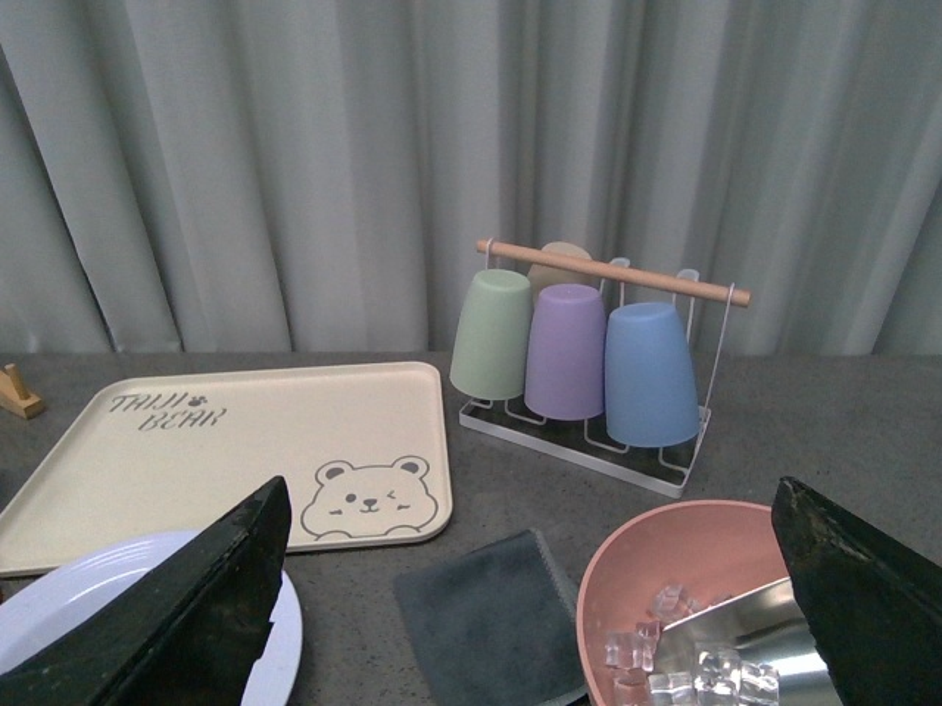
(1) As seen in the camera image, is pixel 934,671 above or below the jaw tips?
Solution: below
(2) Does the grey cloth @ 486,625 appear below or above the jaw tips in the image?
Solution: below
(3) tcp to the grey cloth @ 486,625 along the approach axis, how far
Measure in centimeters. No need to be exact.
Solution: about 18 centimeters
